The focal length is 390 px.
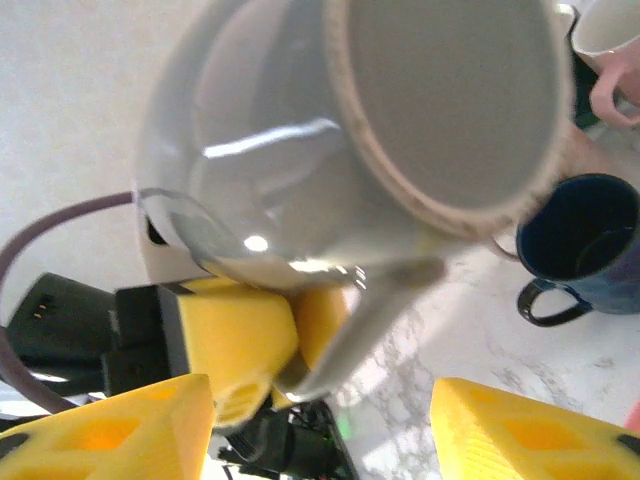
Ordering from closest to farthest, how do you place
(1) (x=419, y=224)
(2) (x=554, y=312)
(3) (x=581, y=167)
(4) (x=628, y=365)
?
(1) (x=419, y=224) < (4) (x=628, y=365) < (3) (x=581, y=167) < (2) (x=554, y=312)

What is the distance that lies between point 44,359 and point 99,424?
0.567 ft

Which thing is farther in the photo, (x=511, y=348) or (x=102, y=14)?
(x=102, y=14)

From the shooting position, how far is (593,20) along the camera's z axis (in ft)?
1.071

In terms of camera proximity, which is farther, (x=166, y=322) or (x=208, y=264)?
(x=166, y=322)

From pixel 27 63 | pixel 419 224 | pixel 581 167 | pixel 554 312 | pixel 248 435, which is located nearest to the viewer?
pixel 419 224

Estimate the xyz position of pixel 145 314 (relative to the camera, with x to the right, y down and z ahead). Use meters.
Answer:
(-0.072, 0.030, 0.163)

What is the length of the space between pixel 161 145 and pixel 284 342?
0.062 metres

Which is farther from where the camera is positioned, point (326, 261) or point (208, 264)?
point (208, 264)

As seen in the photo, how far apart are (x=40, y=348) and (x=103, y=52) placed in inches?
19.90

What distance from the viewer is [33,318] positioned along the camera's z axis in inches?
8.02

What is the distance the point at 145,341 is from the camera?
16.1 cm

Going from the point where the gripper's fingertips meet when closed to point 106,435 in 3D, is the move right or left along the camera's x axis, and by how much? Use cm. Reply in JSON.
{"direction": "left", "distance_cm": 4.0}

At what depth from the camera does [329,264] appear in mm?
72

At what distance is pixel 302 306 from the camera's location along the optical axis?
0.388 ft

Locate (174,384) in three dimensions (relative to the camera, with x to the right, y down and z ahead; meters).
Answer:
(-0.031, 0.030, 0.083)

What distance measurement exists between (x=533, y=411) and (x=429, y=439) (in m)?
0.393

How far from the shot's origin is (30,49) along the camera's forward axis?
53.0cm

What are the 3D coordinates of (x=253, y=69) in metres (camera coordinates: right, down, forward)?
(-0.010, -0.027, 0.060)

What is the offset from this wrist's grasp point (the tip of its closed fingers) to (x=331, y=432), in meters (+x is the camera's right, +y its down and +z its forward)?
(0.016, 0.224, 0.446)

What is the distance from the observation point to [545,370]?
345 millimetres

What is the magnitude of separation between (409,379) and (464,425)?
42.7cm

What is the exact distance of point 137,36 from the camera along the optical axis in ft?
1.836

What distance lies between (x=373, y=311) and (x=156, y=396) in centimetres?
4.7

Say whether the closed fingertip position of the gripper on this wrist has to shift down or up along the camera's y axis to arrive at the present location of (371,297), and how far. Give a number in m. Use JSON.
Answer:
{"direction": "up", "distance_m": 0.026}

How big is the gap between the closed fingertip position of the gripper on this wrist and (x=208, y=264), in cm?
4.9

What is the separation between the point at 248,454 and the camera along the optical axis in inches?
17.34
